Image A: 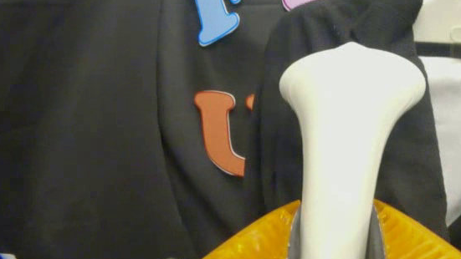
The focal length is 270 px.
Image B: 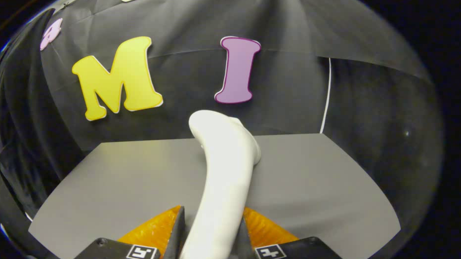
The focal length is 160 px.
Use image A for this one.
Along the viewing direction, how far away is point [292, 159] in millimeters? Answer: 245 mm
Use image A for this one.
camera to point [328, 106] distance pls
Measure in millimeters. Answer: 123 mm
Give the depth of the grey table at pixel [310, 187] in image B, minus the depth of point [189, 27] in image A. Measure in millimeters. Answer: -677 mm
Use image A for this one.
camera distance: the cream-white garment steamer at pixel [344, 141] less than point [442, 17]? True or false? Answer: true
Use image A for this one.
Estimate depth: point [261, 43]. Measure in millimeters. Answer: 706 mm
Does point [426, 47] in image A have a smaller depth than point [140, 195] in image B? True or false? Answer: false
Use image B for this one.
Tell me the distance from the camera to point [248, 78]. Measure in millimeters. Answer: 587 mm
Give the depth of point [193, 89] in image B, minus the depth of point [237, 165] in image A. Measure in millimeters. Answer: -260 mm
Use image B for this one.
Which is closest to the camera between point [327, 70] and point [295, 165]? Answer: point [295, 165]
